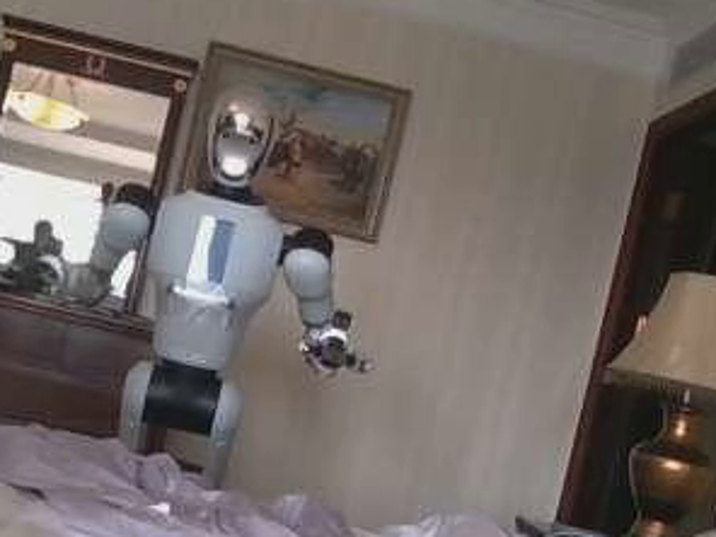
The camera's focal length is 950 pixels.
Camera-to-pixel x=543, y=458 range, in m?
3.76m.
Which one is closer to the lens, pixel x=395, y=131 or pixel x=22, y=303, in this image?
Pixel x=22, y=303.
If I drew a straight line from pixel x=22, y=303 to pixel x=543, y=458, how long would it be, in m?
2.07m.
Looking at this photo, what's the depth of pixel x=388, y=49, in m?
3.82m.
